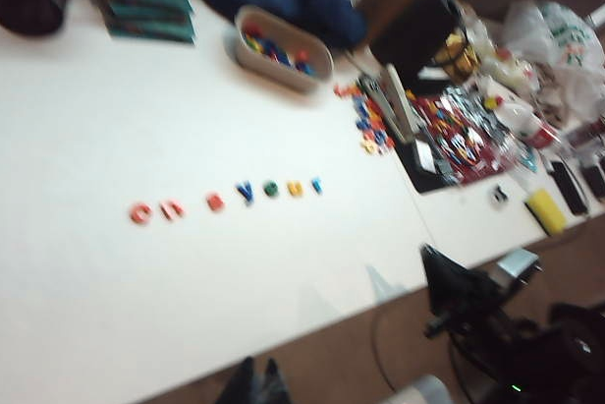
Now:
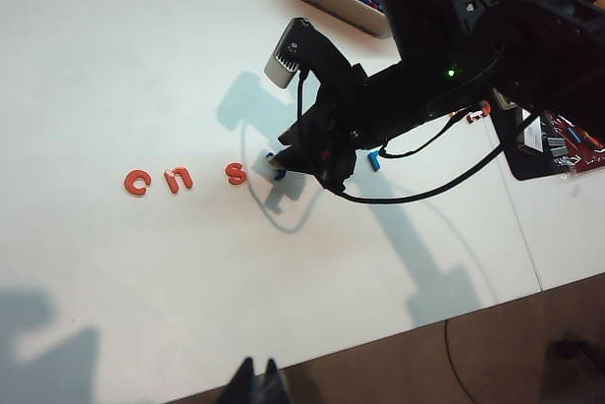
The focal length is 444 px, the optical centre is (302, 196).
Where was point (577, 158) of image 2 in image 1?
[461, 176]
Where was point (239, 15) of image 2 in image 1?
[199, 82]
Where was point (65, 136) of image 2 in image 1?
[80, 181]
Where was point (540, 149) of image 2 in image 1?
[433, 171]
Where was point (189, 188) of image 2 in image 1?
[181, 215]
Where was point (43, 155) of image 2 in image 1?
[65, 197]
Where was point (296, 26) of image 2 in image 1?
moved
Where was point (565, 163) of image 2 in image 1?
[452, 180]
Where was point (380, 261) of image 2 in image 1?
[332, 262]
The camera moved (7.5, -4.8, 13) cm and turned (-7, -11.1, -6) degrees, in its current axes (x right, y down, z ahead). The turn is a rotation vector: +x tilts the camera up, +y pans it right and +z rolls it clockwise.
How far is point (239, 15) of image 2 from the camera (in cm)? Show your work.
Same point in image 1: (199, 82)
Lens distortion: small
With the camera's turn undone = (199, 82) rotated by (7, 11.1, 6) degrees = (300, 19)
Parallax in x = 300 − 239 = 61 px
Pixels from centre = 300 − 302 = -2 px
Depth = (focal length × move right − pixels from centre × move ahead) / parallax = (444 × 7.5 − (-2) × 13) / 61 = (3330 − (-26)) / 61 = 3356 / 61 = 55.0 cm
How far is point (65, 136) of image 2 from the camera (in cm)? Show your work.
Same point in image 1: (80, 181)
Lens distortion: small
With the camera's turn undone = (80, 181) rotated by (7, 11.1, 6) degrees = (182, 112)
Parallax in x = 182 − 65 = 117 px
Pixels from centre = 182 − 302 = -120 px
Depth = (focal length × move right − pixels from centre × move ahead) / parallax = (444 × 7.5 − (-120) × 13) / 117 = (3330 − (-1560)) / 117 = 4890 / 117 = 41.8 cm
